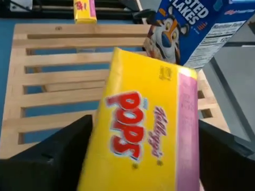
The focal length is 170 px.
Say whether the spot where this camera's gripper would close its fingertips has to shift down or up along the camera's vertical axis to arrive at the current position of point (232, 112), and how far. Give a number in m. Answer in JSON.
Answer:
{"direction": "down", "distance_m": 0.132}

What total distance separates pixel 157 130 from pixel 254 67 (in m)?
2.31

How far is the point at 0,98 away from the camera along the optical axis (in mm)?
343

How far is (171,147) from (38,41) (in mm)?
222

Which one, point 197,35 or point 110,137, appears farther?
point 197,35

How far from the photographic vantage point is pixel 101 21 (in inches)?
19.70

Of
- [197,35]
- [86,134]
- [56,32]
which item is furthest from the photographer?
[56,32]

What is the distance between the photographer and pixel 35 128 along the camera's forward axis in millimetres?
172

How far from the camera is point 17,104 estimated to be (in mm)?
179

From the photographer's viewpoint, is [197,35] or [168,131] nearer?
[168,131]

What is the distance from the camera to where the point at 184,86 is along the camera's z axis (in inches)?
3.07

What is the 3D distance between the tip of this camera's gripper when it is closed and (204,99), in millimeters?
153

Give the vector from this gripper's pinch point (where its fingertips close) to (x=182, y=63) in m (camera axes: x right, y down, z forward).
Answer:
(0.050, -0.052, 0.076)

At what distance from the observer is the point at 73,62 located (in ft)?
0.71

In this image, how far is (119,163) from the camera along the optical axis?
60 millimetres

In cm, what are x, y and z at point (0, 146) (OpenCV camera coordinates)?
(-11.9, 4.8, 15.9)

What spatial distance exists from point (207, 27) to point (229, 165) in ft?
0.39

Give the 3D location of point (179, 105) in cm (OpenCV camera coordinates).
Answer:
(2.2, 0.4, 7.3)

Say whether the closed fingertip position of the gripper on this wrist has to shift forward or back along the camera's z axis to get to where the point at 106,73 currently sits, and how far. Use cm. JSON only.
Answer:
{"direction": "forward", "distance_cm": 10.8}

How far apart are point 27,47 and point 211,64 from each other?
1855mm

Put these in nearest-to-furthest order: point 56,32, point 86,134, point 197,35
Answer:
point 86,134
point 197,35
point 56,32

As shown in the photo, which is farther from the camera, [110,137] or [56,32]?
[56,32]

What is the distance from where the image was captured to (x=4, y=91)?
351mm

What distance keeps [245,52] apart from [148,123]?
2.39 meters

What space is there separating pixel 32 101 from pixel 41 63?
0.168 ft

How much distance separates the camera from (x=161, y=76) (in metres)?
0.08

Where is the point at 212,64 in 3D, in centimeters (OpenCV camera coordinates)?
(87.3, -31.8, 178.0)
